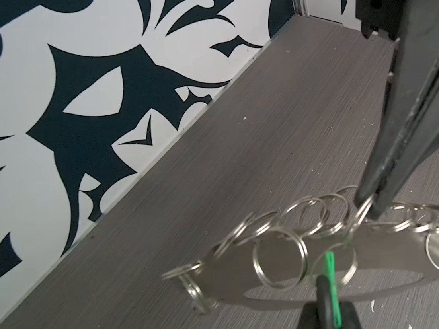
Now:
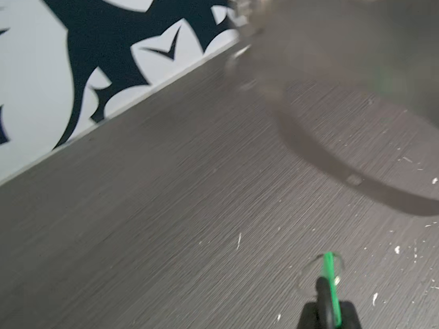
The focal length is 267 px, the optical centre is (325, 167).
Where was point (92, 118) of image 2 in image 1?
[90, 218]
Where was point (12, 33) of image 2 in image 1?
[7, 169]
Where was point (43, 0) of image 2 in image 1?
[28, 133]
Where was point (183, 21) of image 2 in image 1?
[152, 110]
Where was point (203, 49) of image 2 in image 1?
[176, 126]
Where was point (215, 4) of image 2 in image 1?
[177, 87]
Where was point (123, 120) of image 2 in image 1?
[118, 211]
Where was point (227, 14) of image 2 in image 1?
[190, 91]
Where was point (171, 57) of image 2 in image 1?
[149, 143]
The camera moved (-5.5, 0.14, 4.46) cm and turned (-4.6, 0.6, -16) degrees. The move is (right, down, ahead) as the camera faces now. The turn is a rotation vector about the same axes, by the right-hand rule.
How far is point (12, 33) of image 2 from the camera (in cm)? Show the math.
Match in image 1: (7, 169)
Lens distortion: small, but non-square pixels can throw off triangulation
Depth ≈ 36.6 cm
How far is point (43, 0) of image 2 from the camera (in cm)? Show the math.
Match in image 1: (28, 133)
Lens distortion: small, but non-square pixels can throw off triangulation
Depth ≈ 36.9 cm
